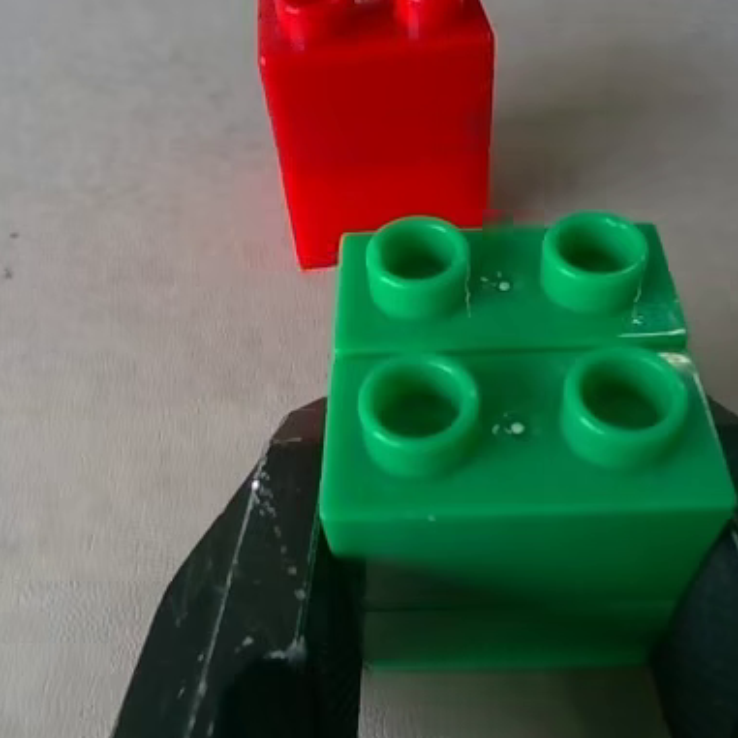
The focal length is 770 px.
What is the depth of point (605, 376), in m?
0.068
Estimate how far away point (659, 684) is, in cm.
7.7
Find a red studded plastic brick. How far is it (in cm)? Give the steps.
Position in the image: (374, 35)
Edges: (267, 107), (493, 62)
Apparent size = sqrt((493 - 267)^2 + (107 - 62)^2) = 230 px
True size ≈ 3.4 cm
Distance = focal length * true size / apparent size = 770 * 3.4 / 230 = 11.4 cm
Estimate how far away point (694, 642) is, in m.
0.071
